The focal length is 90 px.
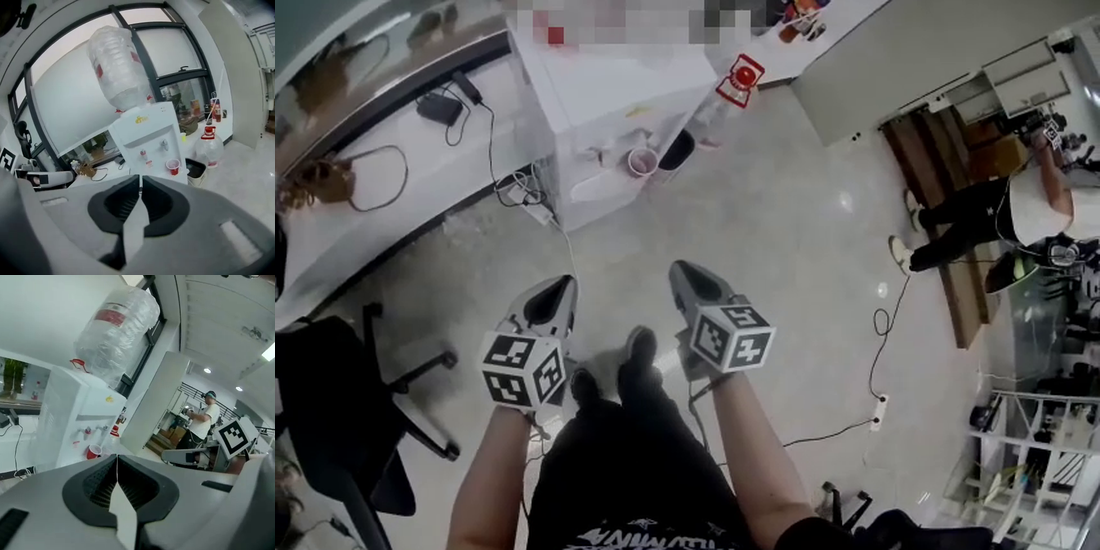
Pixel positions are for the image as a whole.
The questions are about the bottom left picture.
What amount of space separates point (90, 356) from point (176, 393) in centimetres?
172.5

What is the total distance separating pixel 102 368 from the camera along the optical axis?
33.3cm

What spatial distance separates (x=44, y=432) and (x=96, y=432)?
26.5 cm

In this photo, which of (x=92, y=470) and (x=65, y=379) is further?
(x=65, y=379)

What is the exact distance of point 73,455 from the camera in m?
0.375

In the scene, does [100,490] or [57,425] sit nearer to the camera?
[100,490]

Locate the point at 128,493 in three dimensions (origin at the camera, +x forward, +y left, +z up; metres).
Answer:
(0.081, 0.005, -0.084)

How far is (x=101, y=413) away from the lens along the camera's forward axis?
35.6 cm

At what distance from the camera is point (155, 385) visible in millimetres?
1582

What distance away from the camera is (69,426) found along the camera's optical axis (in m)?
0.250

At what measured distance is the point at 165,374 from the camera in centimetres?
154.1

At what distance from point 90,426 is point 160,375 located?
1491 millimetres

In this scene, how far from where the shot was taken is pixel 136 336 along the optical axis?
342mm

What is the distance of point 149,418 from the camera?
1601mm

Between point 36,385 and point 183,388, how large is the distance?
25.247 ft

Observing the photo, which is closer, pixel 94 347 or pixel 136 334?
pixel 94 347

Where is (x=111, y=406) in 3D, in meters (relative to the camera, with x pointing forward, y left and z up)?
(0.388, 0.110, 0.027)
